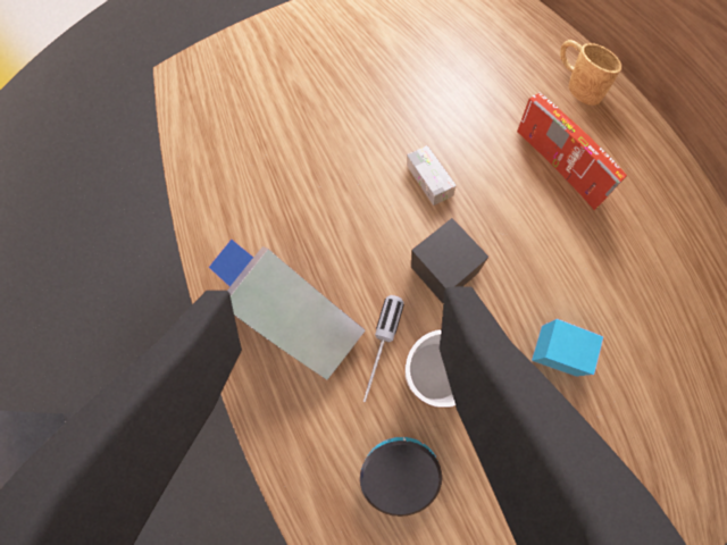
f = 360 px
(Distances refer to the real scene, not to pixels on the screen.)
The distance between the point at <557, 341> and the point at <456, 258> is 0.141 m.
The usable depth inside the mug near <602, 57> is 0.080 m.
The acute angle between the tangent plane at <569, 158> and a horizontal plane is 90°.
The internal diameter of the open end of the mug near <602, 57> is 0.064 m.
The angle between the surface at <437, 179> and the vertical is 90°.
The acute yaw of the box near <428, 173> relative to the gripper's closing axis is 65°.
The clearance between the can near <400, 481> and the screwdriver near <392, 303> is 0.048 m.
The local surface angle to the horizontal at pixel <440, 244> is 0°.
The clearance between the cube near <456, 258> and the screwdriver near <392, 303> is 0.034 m.
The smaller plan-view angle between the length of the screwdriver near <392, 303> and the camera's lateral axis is 73°.
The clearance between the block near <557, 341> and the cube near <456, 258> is 0.100 m.
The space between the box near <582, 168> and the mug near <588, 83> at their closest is 0.127 m.
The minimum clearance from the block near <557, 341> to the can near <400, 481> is 0.151 m.
